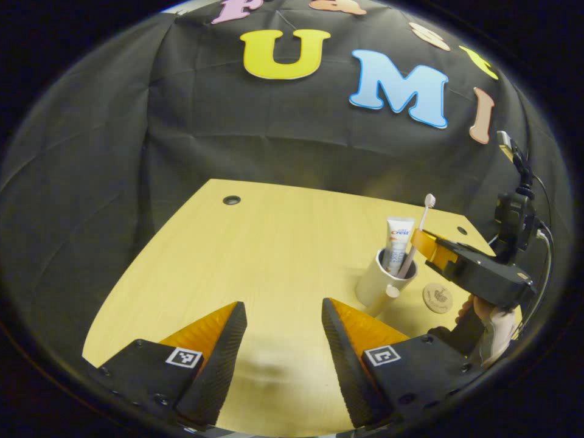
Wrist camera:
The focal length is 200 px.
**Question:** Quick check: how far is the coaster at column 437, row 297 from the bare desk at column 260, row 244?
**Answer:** 0.46 meters

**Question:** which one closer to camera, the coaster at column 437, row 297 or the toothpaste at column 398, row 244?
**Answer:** the toothpaste

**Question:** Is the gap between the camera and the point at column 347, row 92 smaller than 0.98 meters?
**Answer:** yes

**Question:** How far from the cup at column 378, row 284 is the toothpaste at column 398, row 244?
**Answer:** 0.08 meters

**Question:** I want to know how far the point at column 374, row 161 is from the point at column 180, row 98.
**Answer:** 0.81 meters

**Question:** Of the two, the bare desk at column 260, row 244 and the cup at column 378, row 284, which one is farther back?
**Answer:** the bare desk

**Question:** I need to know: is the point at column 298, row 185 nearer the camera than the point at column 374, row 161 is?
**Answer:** no

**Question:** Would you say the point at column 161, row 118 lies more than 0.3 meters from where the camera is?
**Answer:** yes

